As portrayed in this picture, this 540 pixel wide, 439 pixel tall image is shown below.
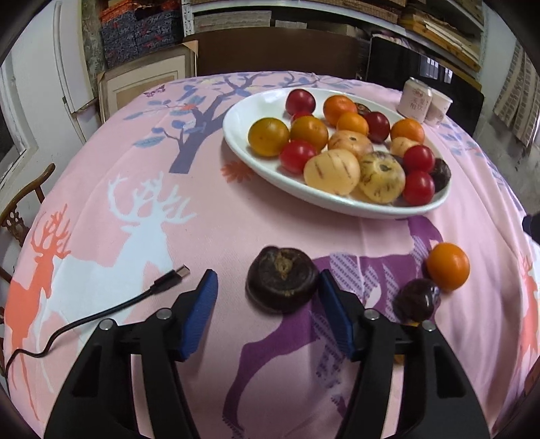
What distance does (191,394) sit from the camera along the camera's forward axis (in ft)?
0.27

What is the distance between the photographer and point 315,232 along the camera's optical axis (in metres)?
0.15

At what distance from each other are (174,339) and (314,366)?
0.260ft

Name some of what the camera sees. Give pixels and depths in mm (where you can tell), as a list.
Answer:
- dark brown fruit [282,278]: 106 mm
- dark purple fruit [416,300]: 98 mm
- wooden chair [18,226]
- orange fruit [448,266]
- white oval plate [256,111]: 228 mm
- black USB cable [168,282]

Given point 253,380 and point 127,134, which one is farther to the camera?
point 127,134

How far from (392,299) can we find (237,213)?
132 millimetres

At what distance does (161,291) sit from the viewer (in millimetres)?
119

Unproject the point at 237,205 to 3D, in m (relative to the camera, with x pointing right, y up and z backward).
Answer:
(-0.023, 0.014, -0.164)

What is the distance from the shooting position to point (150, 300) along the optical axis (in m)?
0.11

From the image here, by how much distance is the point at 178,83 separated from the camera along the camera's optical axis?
0.38 m

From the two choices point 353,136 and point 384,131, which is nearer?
point 353,136

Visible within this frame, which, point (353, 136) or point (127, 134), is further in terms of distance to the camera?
point (127, 134)

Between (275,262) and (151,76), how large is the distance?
46.77 inches

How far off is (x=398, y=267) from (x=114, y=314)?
0.678ft

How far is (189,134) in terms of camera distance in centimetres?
23.2

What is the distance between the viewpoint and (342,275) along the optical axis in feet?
0.43

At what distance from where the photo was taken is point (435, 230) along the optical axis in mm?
151

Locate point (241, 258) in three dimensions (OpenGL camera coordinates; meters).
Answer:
(-0.017, -0.024, -0.136)
